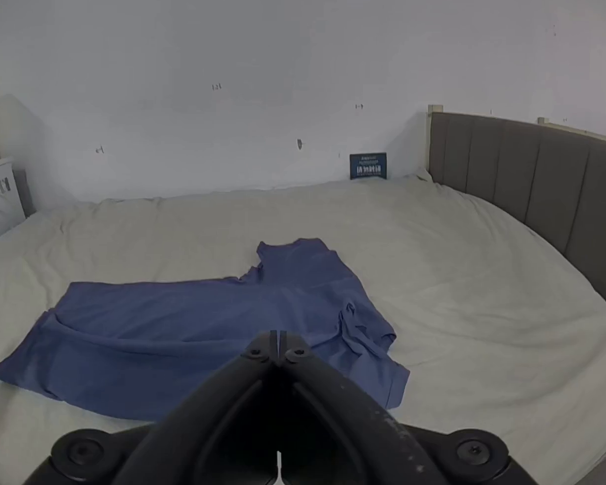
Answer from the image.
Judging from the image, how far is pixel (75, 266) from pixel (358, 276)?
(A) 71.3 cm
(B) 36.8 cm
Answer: (A) 71.3 cm
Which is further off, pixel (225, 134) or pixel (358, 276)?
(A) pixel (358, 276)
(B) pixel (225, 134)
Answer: (B) pixel (225, 134)
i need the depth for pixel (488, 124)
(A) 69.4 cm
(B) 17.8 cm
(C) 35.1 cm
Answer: (A) 69.4 cm
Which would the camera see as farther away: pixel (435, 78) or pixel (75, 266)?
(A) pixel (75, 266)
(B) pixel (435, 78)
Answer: (B) pixel (435, 78)
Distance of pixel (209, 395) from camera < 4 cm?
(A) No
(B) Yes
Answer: (A) No
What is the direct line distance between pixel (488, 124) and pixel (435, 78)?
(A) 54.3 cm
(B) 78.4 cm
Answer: (A) 54.3 cm
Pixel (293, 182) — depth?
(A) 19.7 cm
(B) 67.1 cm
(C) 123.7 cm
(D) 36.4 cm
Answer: (C) 123.7 cm
